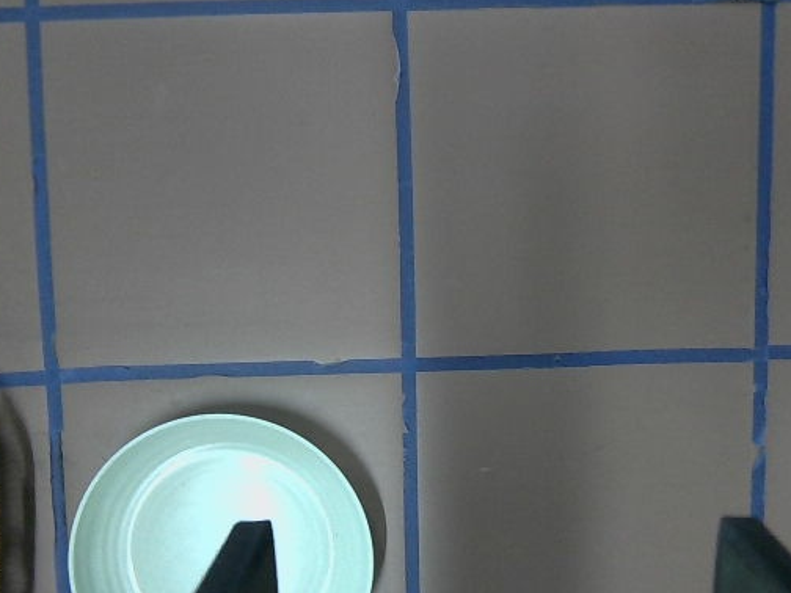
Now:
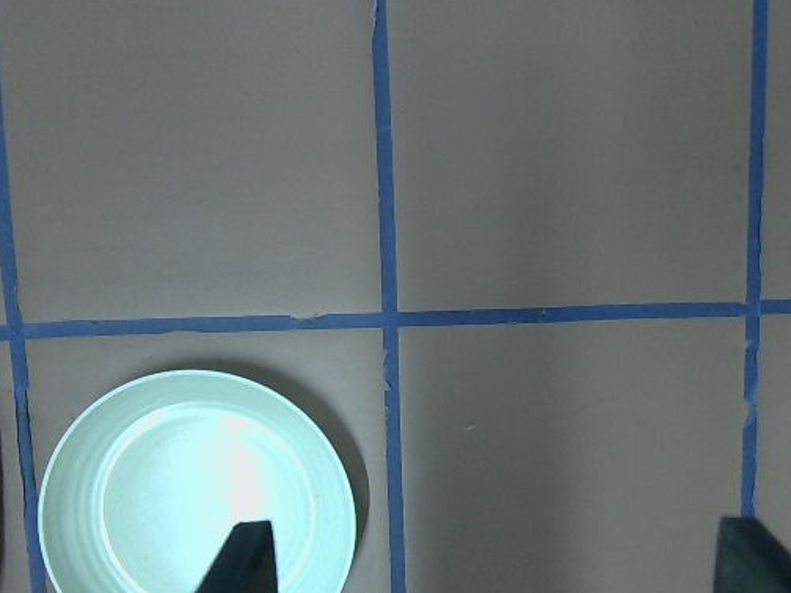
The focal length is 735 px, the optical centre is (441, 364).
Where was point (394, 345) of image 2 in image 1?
[412, 390]
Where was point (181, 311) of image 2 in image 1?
[208, 356]
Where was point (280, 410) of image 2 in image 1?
[302, 452]
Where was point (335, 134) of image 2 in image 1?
[357, 188]
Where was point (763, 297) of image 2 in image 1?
[771, 343]
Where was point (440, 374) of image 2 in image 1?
[456, 417]
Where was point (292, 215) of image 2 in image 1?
[316, 266]
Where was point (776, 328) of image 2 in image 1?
[783, 373]
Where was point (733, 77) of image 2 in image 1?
[739, 134]
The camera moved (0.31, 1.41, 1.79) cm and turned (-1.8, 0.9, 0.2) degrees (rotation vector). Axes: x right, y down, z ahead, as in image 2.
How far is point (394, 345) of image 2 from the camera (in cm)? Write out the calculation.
In image 1: (412, 390)
Lens distortion: small
Corrected for the turn = (412, 390) rotated by (1.8, -0.9, -0.2) degrees = (400, 367)
Disparity in y = 367 - 345 = 22 px
Pixels from centre = 367 - 364 = 3 px
Depth = (focal length × move down - pixels from centre × move ahead) / disparity = (735 × 1.41 - 3 × 1.79) / 22 = (1036.35 - 5.37) / 22 = 1030.98 / 22 = 46.9 cm
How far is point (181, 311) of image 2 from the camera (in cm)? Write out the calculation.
In image 1: (208, 356)
Lens distortion: small
Corrected for the turn = (208, 356) rotated by (1.8, -0.9, -0.2) degrees = (195, 334)
Disparity in y = 334 - 311 = 23 px
Pixels from centre = 334 - 364 = -30 px
Depth = (focal length × move down - pixels from centre × move ahead) / disparity = (735 × 1.41 - (-30) × 1.79) / 23 = (1036.35 - (-53.7)) / 23 = 1090.05 / 23 = 47.4 cm
